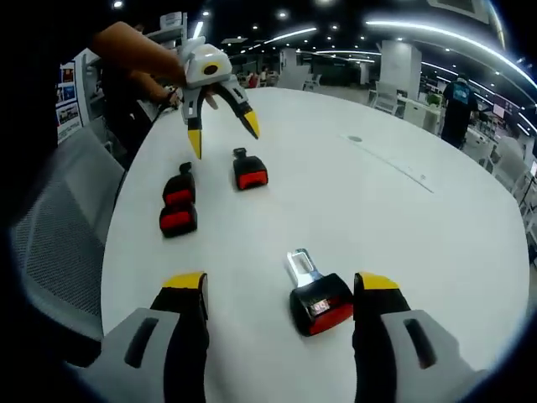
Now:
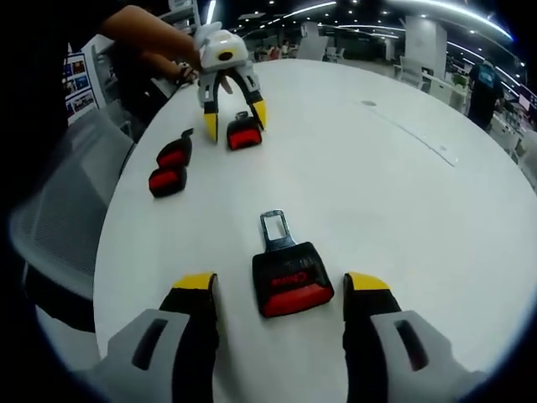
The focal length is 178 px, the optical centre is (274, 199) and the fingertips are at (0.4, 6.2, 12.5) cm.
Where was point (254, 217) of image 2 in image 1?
[276, 256]
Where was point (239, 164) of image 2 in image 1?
[248, 204]
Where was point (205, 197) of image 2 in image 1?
[221, 238]
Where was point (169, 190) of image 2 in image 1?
[181, 230]
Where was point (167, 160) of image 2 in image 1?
[174, 199]
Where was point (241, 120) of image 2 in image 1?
[244, 159]
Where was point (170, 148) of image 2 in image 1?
[174, 184]
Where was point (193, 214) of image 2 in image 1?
[212, 255]
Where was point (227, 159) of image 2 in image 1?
[236, 198]
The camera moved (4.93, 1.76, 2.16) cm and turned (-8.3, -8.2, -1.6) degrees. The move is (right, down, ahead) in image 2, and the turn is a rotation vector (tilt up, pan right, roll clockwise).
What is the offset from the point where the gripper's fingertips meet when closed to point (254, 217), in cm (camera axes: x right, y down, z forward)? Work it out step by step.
In image 1: (276, 256)
Lens distortion: small
Corrected for the turn = (276, 256) rotated by (8.3, 8.2, 1.6) degrees = (300, 229)
Shift in x = 300 - 254 = 46 px
Pixels from centre = 300 - 274 = 26 px
Depth = (focal length * move right - pixels from centre * move ahead) / shift = (178 * 4.93 - 26 * 2.16) / 46 = (877.54 - 56.16) / 46 = 821.38 / 46 = 17.9 cm
Right of the camera = (x - centre x) * depth / focal length = (254 - 274) * 17.9 / 178 = -2.0 cm
Down from the camera = (y - centre y) * depth / focal length = (217 - 199) * 17.9 / 178 = 1.8 cm
Offset = (right, down, depth) - fingertips = (-2.0, 1.8, 17.9) - (0.4, 6.2, 12.5) = (-2.4, -4.4, 5.4) cm
Between the fingers? no
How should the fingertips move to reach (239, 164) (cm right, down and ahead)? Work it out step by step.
In image 1: (248, 204)
Lens distortion: small
Corrected for the turn = (248, 204) rotated by (8.3, 8.2, 1.6) degrees = (274, 178)
Shift in x = 274 - 239 = 35 px
Pixels from centre = 274 - 274 = 0 px
Depth = (focal length * move right - pixels from centre * move ahead) / shift = (178 * 4.93 - 0 * 2.16) / 35 = (877.54 - 0) / 35 = 877.54 / 35 = 25.1 cm
Right of the camera ~ -5.0 cm
Down from the camera ~ -5.1 cm
Offset = (right, down, depth) - fingertips = (-5.0, -5.1, 25.1) - (0.4, 6.2, 12.5) = (-5.4, -11.3, 12.6) cm
Between the fingers? no
